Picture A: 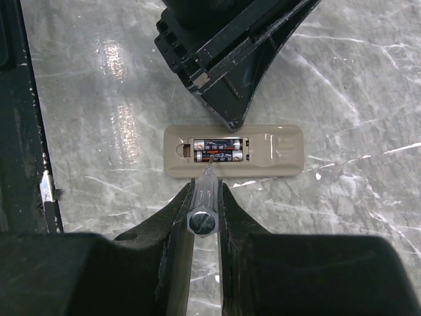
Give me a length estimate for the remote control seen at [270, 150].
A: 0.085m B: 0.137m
B
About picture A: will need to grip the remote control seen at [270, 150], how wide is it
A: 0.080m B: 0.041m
B
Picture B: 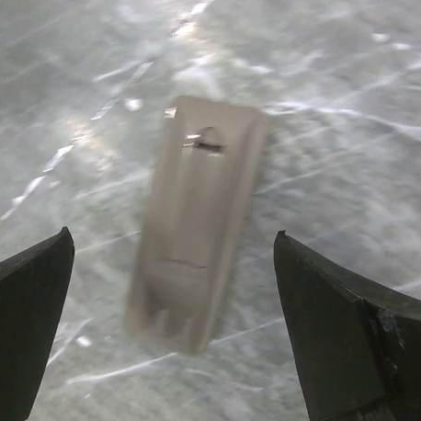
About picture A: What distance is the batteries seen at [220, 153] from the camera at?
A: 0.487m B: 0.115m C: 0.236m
C
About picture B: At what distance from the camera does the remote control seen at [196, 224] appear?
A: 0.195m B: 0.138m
A
